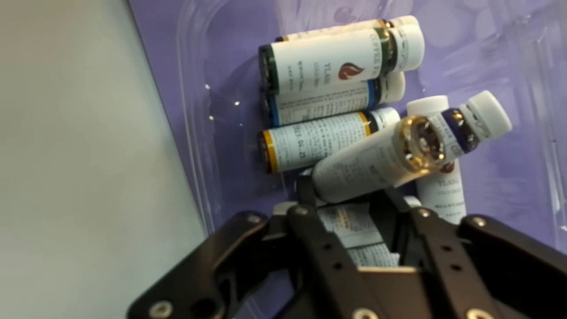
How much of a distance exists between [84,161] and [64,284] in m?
0.07

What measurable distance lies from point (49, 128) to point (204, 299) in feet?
0.50

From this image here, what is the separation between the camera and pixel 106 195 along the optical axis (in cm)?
18.1

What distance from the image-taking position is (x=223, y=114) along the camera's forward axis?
0.610 ft

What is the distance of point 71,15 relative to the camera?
17.8 centimetres

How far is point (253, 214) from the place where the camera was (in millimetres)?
120

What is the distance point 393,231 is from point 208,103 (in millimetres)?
119

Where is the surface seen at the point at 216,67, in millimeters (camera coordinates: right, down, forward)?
(-38, -53, 185)

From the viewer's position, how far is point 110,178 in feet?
0.59

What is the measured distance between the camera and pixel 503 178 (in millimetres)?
205

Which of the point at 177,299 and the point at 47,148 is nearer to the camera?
the point at 177,299

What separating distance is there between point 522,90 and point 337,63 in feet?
0.45

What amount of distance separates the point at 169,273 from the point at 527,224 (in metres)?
0.22

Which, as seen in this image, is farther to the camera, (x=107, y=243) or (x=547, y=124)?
(x=547, y=124)

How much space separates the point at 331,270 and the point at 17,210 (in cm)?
18.1

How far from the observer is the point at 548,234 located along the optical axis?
0.685 ft

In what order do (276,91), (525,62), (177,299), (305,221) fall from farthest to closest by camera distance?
(525,62)
(276,91)
(305,221)
(177,299)

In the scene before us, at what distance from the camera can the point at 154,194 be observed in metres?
0.18

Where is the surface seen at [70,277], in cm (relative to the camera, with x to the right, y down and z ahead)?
(-11.8, 6.4, 18.0)

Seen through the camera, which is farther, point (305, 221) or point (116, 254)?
point (116, 254)

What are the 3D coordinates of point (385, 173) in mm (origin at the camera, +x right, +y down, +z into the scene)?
(41, 5, 133)

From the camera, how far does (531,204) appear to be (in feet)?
0.68

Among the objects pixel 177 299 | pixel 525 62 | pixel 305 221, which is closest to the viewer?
pixel 177 299
